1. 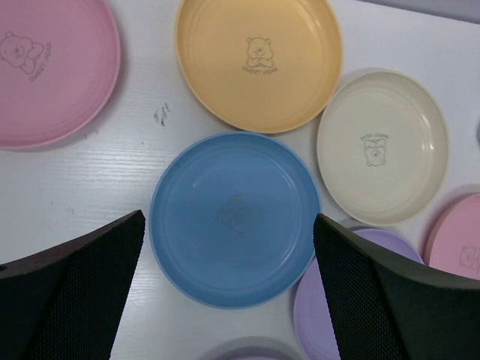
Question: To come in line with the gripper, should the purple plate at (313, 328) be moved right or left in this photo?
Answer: left

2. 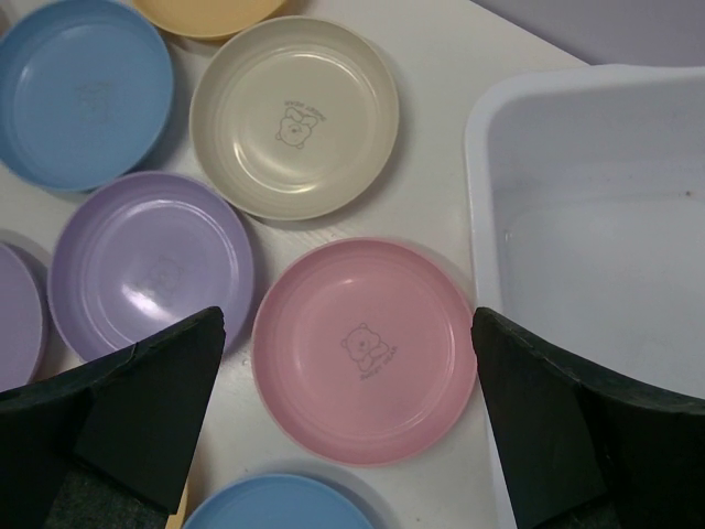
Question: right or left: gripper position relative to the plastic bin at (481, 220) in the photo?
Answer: left

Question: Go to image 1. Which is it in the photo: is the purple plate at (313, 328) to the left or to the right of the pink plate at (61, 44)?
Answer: right

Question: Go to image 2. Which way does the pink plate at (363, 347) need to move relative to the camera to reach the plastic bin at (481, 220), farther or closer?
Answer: closer

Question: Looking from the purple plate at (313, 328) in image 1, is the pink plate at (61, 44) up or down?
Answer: up

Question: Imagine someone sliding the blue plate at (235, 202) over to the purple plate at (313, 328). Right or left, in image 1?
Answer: right

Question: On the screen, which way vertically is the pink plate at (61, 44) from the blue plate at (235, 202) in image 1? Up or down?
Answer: up

